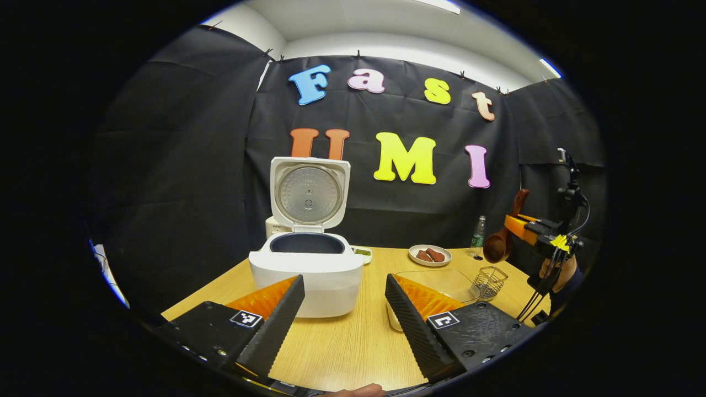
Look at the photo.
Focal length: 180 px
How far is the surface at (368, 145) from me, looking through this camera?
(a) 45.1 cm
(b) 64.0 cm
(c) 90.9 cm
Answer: (c) 90.9 cm
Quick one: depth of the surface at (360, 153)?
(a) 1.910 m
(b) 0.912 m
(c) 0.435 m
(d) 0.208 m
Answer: (b) 0.912 m
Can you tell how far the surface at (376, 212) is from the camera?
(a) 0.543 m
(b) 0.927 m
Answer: (b) 0.927 m
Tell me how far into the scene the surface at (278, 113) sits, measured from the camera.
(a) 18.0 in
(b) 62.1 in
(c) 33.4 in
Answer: (c) 33.4 in
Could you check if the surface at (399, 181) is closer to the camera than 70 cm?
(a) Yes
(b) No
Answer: (b) No
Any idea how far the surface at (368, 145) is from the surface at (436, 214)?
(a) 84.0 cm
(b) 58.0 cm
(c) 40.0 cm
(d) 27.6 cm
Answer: (b) 58.0 cm
